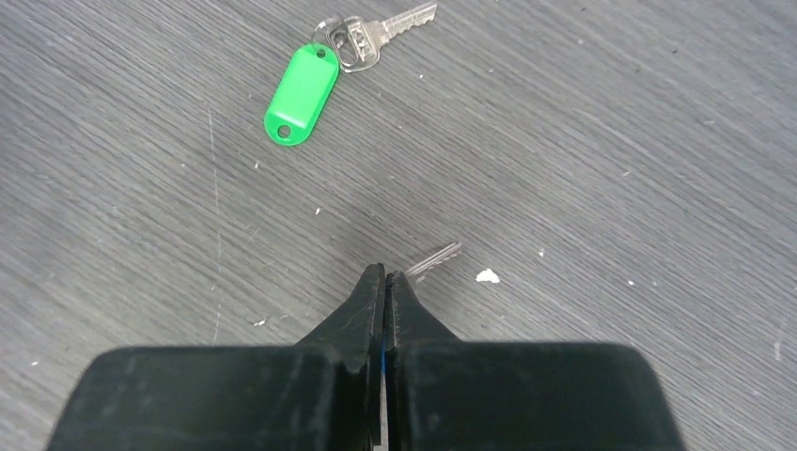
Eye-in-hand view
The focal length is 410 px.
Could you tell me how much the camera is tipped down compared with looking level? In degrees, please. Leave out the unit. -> 86
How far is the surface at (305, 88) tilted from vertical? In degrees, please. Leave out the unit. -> 89
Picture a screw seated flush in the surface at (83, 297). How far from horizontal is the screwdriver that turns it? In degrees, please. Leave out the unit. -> 90
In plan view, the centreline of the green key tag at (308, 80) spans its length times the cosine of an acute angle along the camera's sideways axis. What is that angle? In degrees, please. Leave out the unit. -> 66
